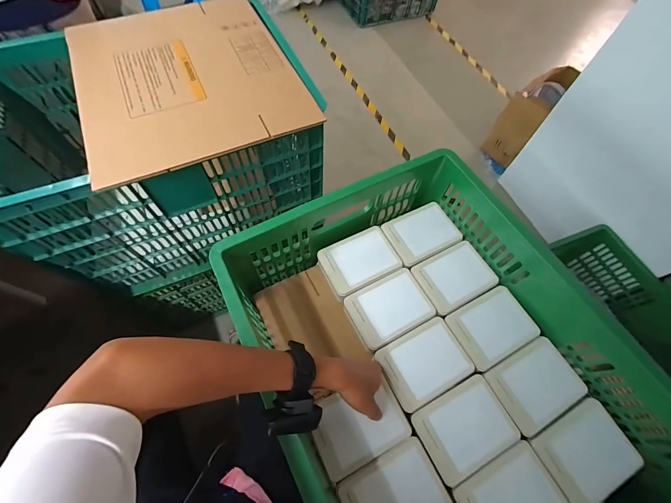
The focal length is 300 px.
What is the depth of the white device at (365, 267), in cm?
59.0
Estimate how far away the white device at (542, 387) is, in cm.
48.4
